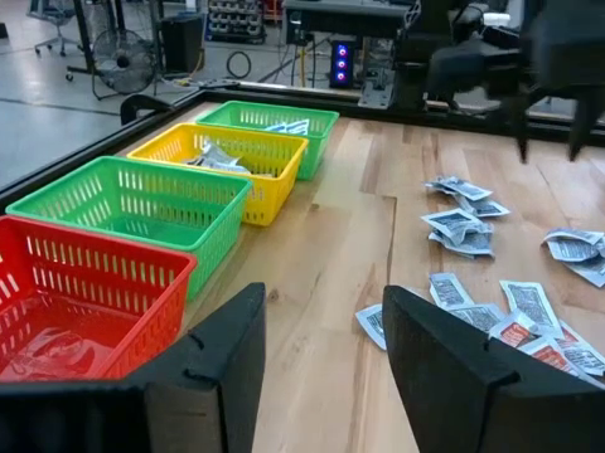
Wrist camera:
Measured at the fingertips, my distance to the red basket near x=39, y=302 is 11 in.
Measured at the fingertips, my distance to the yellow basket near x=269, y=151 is 15 in.
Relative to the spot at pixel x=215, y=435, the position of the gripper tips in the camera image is higher.
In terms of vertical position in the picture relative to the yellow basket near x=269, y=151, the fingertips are further down.
